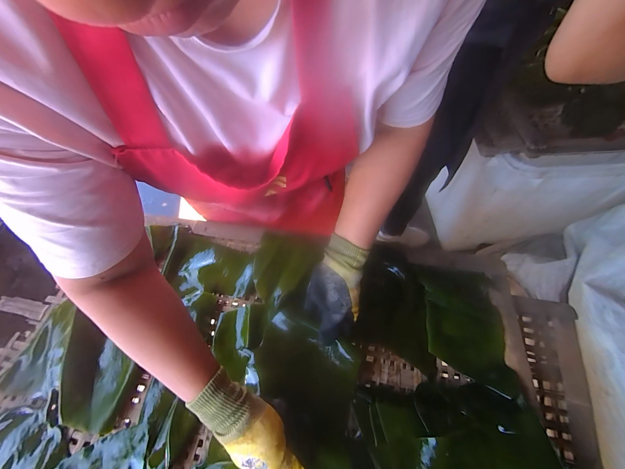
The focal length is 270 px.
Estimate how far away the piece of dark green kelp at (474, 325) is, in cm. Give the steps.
Endpoints: (414, 267), (516, 398)
Actual span ≈ 29.8 cm
Span in pixels = √((516 − 414)² + (398 − 267)²) = 166 px
Depth = focal length × actual span / span in pixels = 270 × 29.8 / 166 = 48.5 cm
